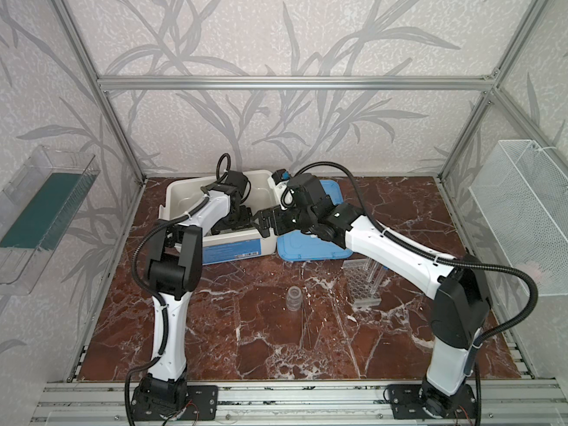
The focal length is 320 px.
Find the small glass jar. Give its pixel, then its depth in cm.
(294, 299), 84.8 cm
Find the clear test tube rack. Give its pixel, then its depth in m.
(364, 278), 0.938 m
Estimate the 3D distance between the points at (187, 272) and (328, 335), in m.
0.467
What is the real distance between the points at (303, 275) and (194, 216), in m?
0.451
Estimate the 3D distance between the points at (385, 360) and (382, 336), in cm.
6.1
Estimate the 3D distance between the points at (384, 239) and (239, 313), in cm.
51.3
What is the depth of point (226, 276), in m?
0.972
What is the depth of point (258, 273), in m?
0.974
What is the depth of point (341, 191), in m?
1.170
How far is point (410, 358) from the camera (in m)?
0.822
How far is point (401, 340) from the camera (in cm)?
85.1
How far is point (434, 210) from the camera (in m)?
1.139
